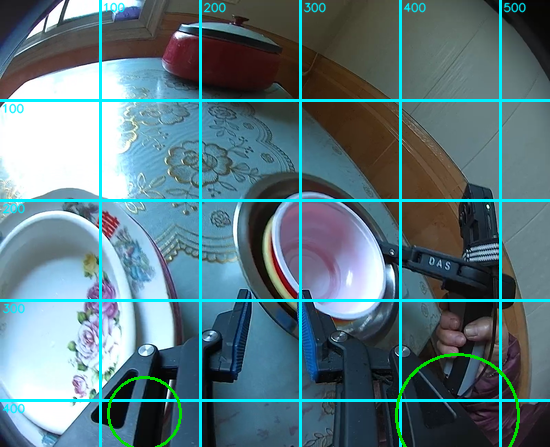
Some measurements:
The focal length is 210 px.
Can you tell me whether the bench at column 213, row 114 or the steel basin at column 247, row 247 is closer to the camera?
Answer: The steel basin.
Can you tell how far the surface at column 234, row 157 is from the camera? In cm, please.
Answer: 27.6 cm.
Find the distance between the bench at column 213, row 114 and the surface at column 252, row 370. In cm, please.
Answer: 38.5 cm.
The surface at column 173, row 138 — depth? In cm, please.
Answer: 24.7 cm.
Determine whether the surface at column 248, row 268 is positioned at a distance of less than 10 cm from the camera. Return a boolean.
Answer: False
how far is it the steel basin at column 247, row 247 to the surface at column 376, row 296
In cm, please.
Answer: 11.6 cm.
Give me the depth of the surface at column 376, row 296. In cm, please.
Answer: 16.1 cm.
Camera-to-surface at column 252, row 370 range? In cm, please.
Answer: 14.6 cm.
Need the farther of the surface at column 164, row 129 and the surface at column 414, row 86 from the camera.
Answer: The surface at column 414, row 86.
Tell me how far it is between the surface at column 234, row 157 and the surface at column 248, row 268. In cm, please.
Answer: 20.0 cm.
